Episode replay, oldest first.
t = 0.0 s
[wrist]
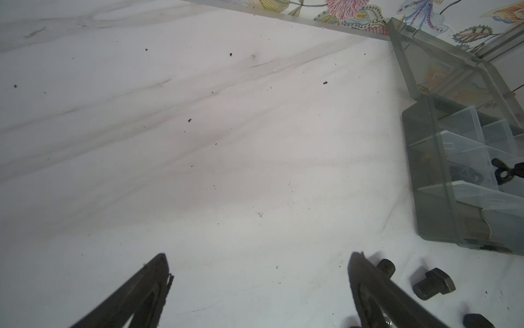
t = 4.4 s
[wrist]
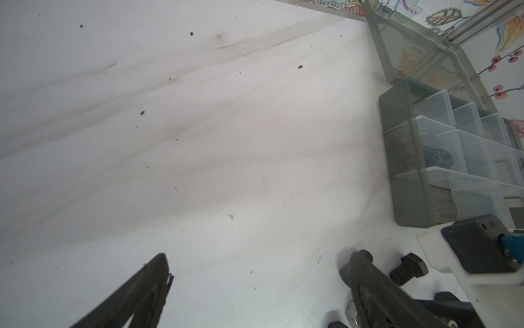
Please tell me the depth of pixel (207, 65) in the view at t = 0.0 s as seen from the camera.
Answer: 235 millimeters.
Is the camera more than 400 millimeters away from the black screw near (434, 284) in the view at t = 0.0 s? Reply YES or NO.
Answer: NO.
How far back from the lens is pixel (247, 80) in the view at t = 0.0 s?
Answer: 244 millimeters.
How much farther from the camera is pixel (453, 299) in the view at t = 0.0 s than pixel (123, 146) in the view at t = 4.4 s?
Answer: 73 millimeters.
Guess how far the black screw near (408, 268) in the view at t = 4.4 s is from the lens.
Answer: 219 millimeters.
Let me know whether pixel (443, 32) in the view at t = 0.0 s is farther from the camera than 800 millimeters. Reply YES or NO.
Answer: NO.
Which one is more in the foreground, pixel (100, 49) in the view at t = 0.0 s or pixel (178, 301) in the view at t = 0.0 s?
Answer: Pixel (178, 301) in the view at t = 0.0 s.
